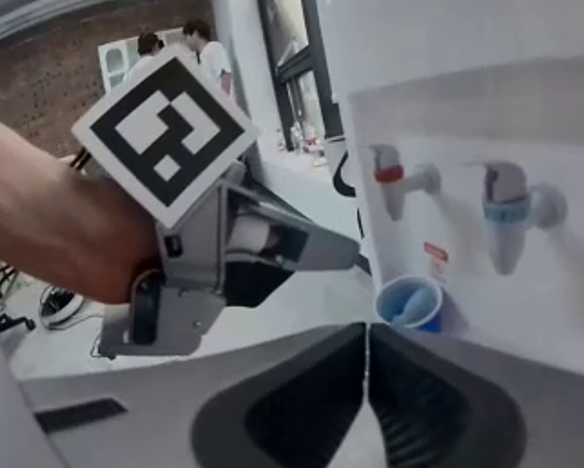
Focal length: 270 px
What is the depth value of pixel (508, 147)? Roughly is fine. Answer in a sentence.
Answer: The image puts pixel (508, 147) at a depth of 0.10 m.
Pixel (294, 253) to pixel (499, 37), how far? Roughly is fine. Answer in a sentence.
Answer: The Euclidean distance from pixel (294, 253) to pixel (499, 37) measures 0.16 m.
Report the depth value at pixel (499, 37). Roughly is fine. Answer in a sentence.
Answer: The image puts pixel (499, 37) at a depth of 0.08 m.
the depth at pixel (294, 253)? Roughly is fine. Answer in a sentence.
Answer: Measured from the camera, pixel (294, 253) is 0.17 m away.
